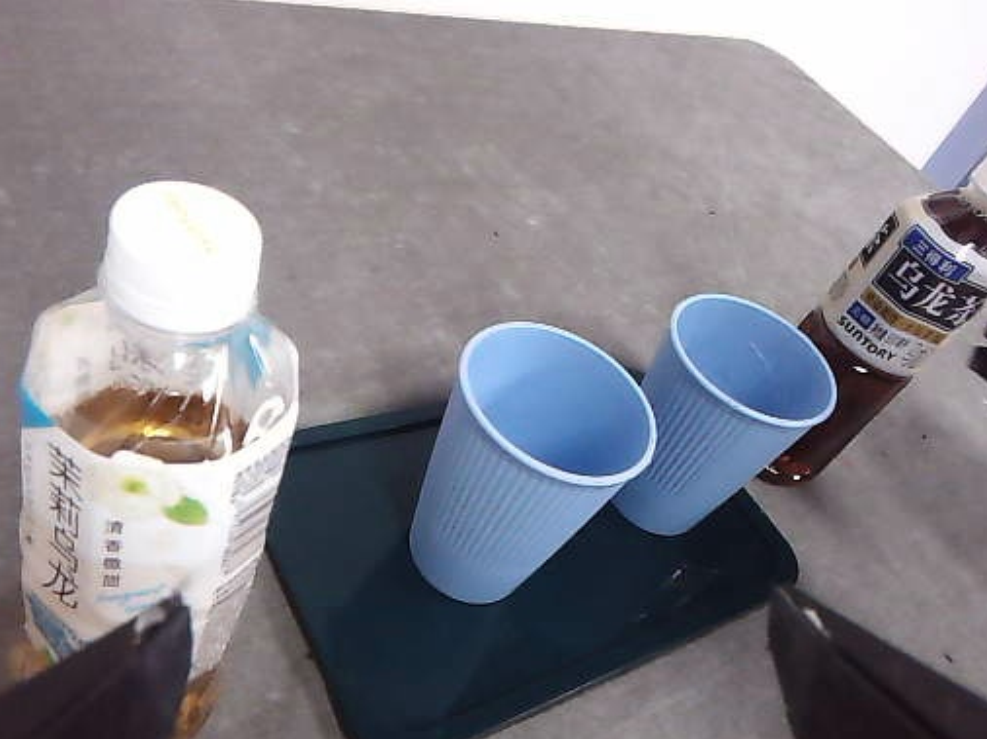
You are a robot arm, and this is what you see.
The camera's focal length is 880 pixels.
<question>Say whether the blue cup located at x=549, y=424 appears up or down from the dark tray located at x=426, y=671 in the image.</question>
<answer>Up.</answer>
<question>Judging by the picture, is the gripper right of the dark tray located at x=426, y=671 or left of it?</question>
<answer>Right.</answer>
<question>Tell me: which way should the gripper move sideways to avoid the blue cup, left or right?</question>
<answer>Left.</answer>
